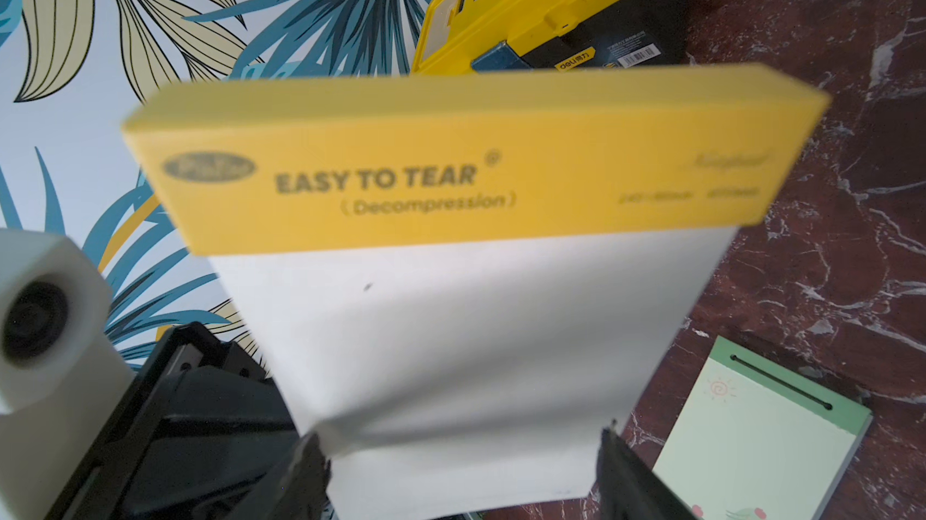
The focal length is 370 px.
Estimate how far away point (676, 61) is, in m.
0.424
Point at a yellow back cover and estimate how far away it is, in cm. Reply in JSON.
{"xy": [324, 163], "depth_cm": 5.1}
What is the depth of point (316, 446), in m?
0.090
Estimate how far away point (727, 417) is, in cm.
29.2
